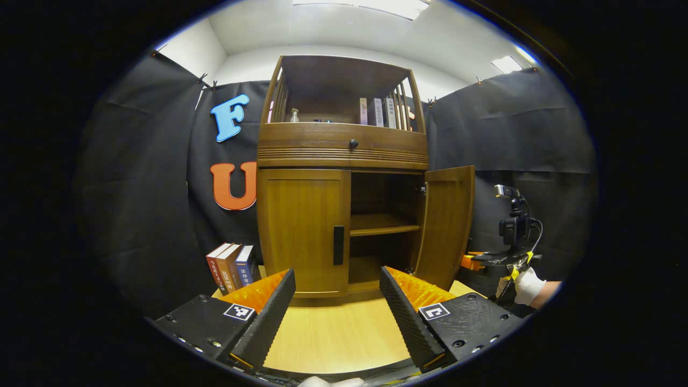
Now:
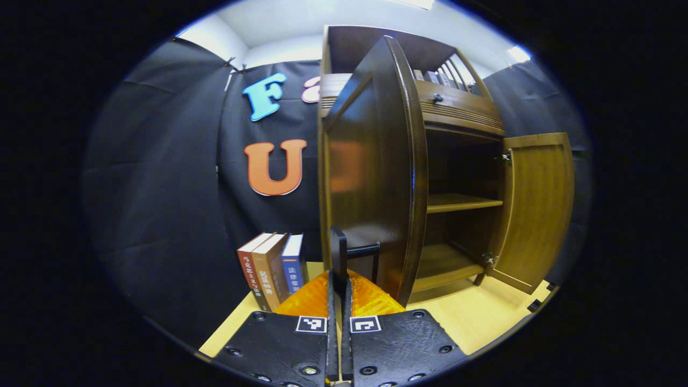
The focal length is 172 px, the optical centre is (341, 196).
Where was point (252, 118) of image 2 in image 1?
[217, 139]
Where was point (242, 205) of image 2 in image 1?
[209, 216]
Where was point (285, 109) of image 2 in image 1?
[245, 132]
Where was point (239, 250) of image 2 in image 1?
[207, 256]
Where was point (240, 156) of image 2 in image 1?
[207, 174]
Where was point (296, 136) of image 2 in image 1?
[253, 158]
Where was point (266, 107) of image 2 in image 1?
[229, 129]
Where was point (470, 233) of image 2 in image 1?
[398, 248]
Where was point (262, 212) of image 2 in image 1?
[225, 223]
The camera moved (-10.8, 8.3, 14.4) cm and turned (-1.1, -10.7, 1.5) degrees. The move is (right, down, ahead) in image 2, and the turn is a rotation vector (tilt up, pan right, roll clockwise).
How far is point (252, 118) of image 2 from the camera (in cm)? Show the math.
Match in image 1: (217, 139)
Lens distortion: too large to triangulate
Depth ~ 71.4 cm
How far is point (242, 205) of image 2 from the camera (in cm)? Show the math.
Match in image 1: (209, 216)
Lens distortion: too large to triangulate
Depth ~ 74.4 cm
